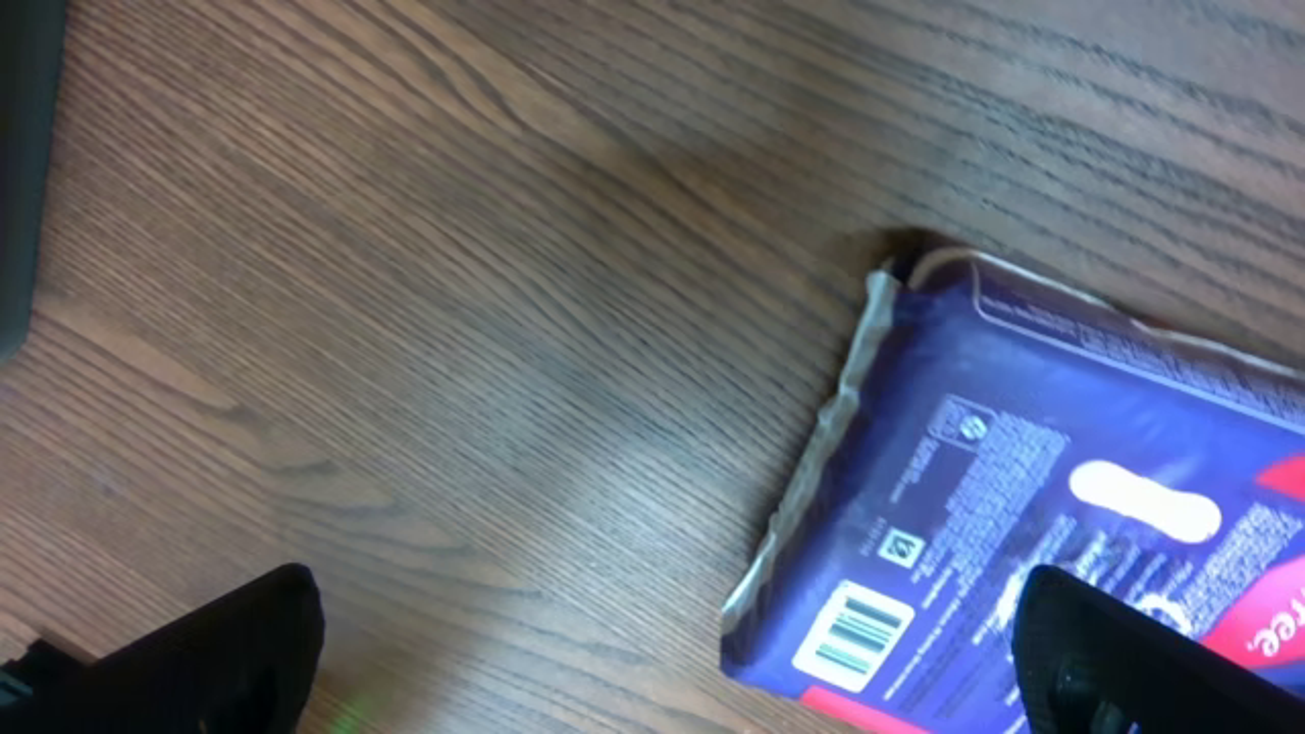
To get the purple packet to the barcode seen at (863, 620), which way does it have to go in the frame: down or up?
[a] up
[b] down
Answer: [b]
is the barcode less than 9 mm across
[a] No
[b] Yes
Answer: [a]
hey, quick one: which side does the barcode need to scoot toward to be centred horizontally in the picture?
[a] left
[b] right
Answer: [a]
